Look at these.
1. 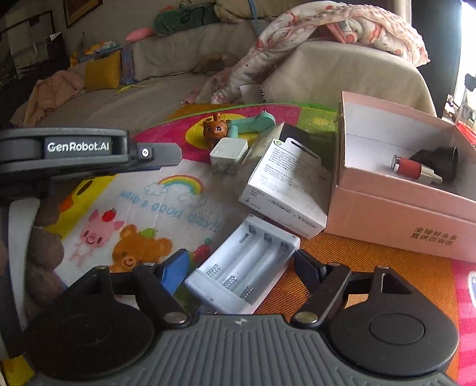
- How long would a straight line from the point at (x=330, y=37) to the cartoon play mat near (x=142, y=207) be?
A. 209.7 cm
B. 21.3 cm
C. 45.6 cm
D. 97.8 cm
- C. 45.6 cm
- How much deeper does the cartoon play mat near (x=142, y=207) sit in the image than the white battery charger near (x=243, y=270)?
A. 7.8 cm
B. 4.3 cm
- A. 7.8 cm
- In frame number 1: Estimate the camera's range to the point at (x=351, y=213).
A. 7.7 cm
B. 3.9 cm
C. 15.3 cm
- C. 15.3 cm
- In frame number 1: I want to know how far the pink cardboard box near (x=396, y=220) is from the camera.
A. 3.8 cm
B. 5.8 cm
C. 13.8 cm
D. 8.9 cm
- C. 13.8 cm
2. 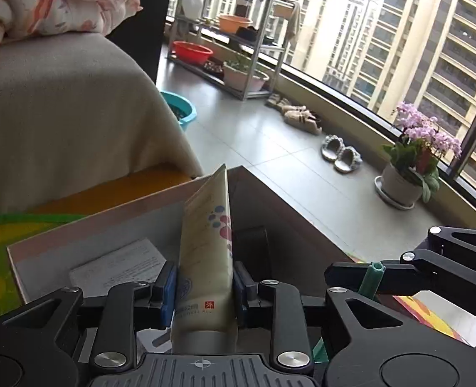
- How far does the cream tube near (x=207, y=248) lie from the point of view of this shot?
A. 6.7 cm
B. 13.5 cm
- B. 13.5 cm
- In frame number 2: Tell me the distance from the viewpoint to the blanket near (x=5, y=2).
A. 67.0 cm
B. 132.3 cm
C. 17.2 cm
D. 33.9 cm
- C. 17.2 cm
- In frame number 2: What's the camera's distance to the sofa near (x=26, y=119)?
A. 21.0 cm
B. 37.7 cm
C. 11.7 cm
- A. 21.0 cm
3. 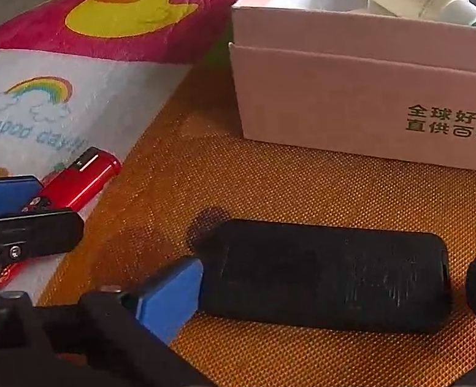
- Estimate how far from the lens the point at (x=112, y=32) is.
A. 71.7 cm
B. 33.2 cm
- B. 33.2 cm
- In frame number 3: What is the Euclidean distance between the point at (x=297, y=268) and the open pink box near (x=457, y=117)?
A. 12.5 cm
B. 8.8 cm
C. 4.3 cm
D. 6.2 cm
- B. 8.8 cm
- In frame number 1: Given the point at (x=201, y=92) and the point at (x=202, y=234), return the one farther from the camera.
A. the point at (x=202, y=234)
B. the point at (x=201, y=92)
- B. the point at (x=201, y=92)
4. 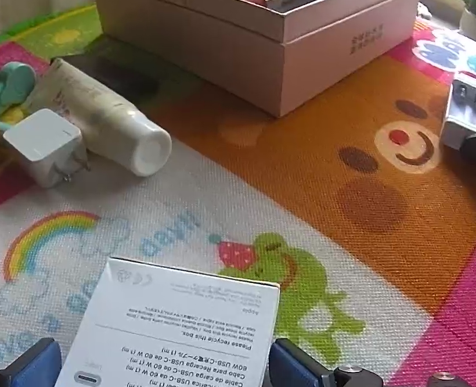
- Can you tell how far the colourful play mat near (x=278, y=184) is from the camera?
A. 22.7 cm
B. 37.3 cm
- A. 22.7 cm
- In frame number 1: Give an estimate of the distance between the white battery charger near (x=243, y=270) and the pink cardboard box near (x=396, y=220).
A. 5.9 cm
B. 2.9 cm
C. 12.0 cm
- C. 12.0 cm
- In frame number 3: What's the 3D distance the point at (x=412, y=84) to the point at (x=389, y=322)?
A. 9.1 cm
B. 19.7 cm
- A. 9.1 cm
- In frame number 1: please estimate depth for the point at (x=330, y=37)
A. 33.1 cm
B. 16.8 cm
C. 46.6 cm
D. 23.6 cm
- A. 33.1 cm
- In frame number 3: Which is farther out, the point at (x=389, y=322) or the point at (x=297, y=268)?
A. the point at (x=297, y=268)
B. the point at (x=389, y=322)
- A. the point at (x=297, y=268)
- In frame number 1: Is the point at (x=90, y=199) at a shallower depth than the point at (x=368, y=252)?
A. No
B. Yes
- A. No
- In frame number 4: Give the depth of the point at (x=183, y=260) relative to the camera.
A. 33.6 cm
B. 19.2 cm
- B. 19.2 cm
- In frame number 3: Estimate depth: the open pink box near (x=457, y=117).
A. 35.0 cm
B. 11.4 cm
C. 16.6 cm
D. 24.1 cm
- C. 16.6 cm
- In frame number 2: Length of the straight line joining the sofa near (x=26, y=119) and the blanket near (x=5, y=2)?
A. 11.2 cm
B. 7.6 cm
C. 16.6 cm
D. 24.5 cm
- A. 11.2 cm
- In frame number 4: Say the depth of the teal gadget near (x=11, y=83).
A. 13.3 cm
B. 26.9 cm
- B. 26.9 cm
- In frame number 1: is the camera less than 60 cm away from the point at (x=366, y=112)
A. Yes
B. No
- A. Yes
